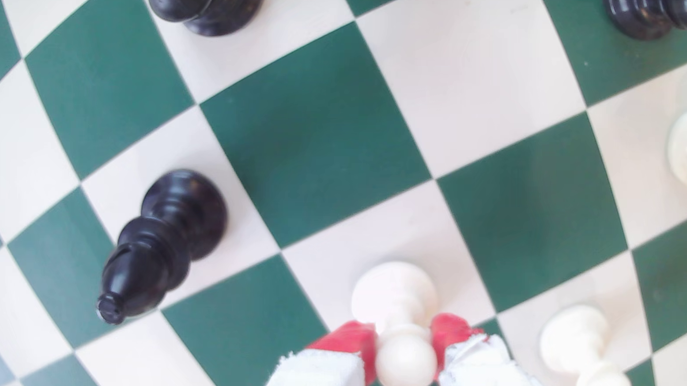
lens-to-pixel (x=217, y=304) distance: 12.5 cm
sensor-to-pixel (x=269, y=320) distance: 12.6 cm
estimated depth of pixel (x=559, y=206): 11.4 cm
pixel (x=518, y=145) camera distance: 11.0 cm
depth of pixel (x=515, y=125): 10.9 cm
